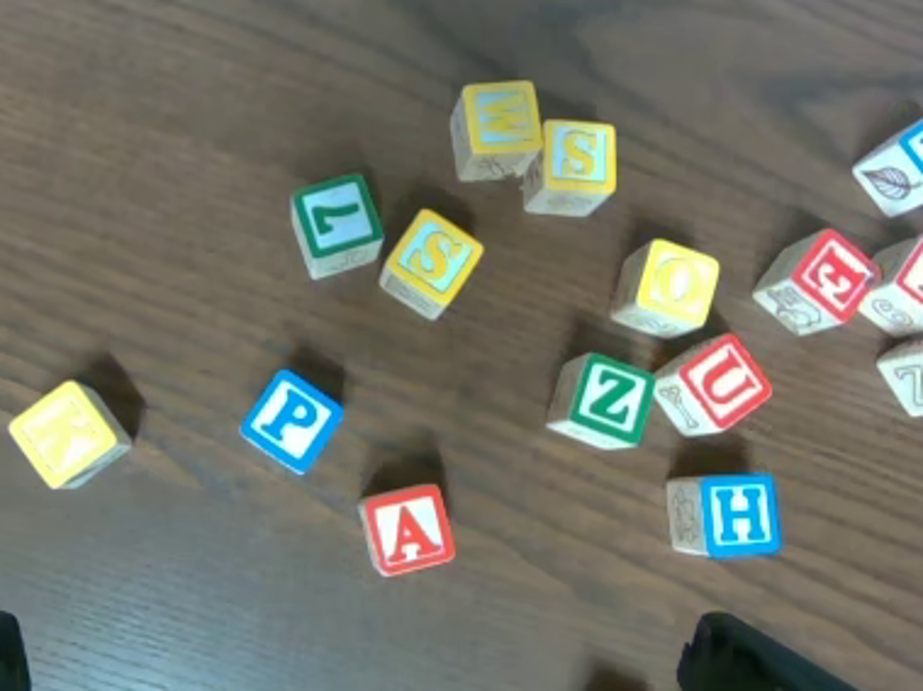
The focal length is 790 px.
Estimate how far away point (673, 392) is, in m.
0.33
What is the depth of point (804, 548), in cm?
33.9
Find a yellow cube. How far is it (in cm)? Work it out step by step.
Position in the image: (432, 261)
Edges: (404, 304), (456, 227)
Size in the image = sqrt((456 - 404)^2 + (304 - 227)^2) = 93 px
Actual size ≈ 3.7 cm
Depth = focal length * actual size / size in the image = 790 * 3.7 / 93 = 31.4 cm
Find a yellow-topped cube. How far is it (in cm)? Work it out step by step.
Position in the image: (498, 127)
Edges: (492, 85), (501, 179)
Size in the image = sqrt((501 - 492)^2 + (179 - 85)^2) = 94 px
Actual size ≈ 3.9 cm
Depth = focal length * actual size / size in the image = 790 * 3.9 / 94 = 32.8 cm
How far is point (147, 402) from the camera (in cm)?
33.0
